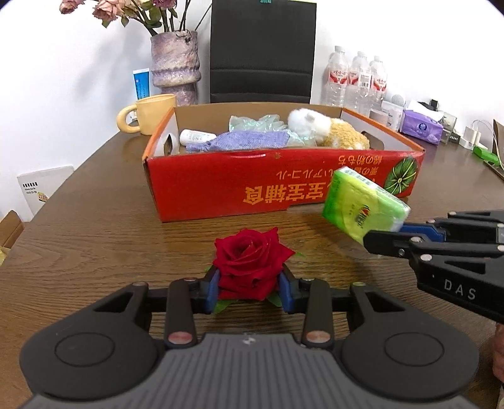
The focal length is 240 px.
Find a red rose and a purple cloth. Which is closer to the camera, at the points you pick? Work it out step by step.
Red rose: at (250, 260), depth ≈ 13.7 cm
Purple cloth: at (239, 141), depth ≈ 29.1 cm
Comparison: 13.7 < 29.1
Closer: red rose
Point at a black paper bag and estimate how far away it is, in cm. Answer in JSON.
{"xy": [262, 53], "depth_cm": 47.3}
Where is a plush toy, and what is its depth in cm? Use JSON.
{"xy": [327, 128], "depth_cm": 33.8}
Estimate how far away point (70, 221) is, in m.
0.23
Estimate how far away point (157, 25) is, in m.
0.40
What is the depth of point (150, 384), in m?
0.04
